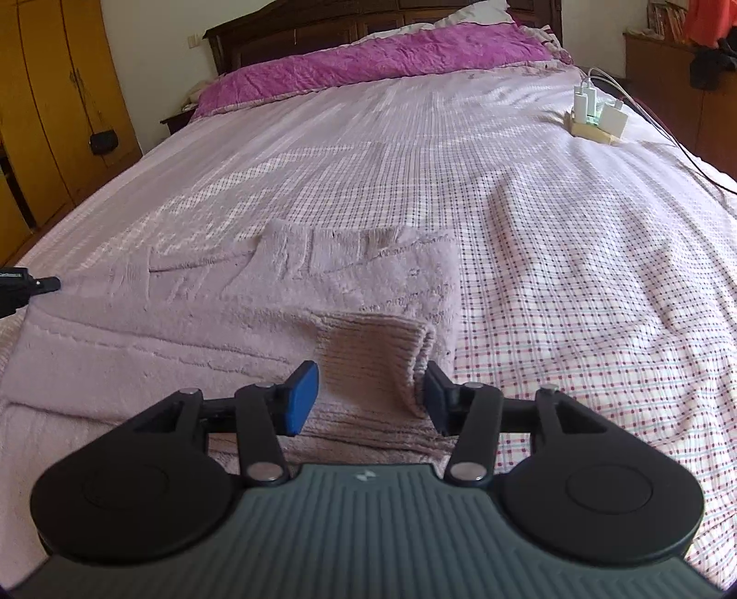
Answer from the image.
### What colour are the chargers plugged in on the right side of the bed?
White

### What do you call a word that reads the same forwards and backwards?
A palindrome

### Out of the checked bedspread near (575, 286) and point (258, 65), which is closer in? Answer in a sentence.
Looking at the checked bedspread near (575, 286) and point (258, 65), what sits nearer the lens is the checked bedspread near (575, 286).

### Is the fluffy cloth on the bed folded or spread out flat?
It is partly folded over on itself.

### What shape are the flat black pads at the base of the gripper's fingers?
Round, like discs

